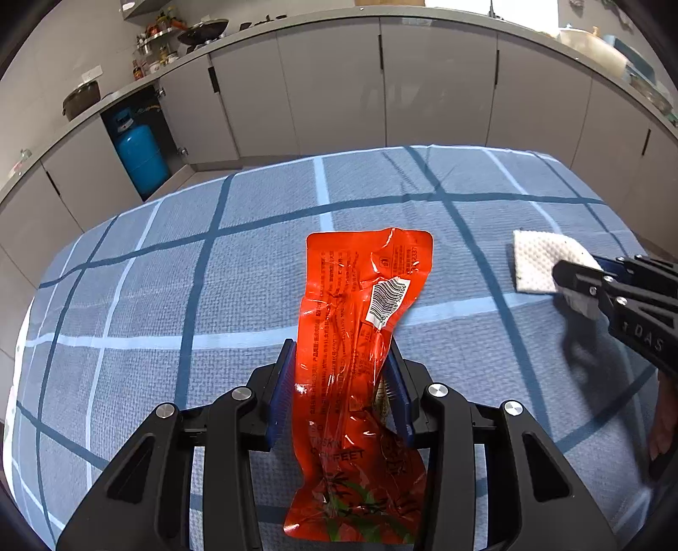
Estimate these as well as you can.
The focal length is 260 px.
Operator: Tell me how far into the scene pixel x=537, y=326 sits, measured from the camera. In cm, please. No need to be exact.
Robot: 13 centimetres
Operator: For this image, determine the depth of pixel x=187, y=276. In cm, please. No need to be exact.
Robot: 19 centimetres
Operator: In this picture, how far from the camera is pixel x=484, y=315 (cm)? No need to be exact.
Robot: 14 centimetres
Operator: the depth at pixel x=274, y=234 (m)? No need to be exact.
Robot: 0.20 metres
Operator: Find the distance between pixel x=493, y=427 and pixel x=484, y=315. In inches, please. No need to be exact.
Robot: 4 inches
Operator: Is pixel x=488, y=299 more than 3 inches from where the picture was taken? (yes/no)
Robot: yes
